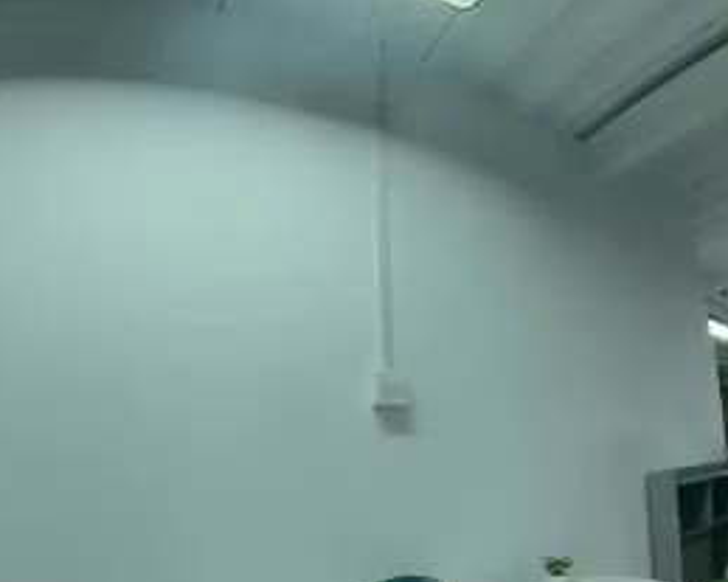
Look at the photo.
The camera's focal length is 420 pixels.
Which one is more in the foreground, the point at (397, 476) or the point at (437, 333)? -> point at (397, 476)
Estimate, in the real 3D scene, the distance from the point at (397, 476) to the point at (335, 569). [centimeters] -> 29
How far does the camera sit from the point at (692, 192) in centimeters? -> 212
More than 39 centimetres between the camera and the point at (335, 569)? -> Yes.
Figure out whether the point at (400, 167) or the point at (139, 454) is nearer the camera. -> point at (139, 454)
Depth reading at the point at (341, 189) in centimeters? -> 133
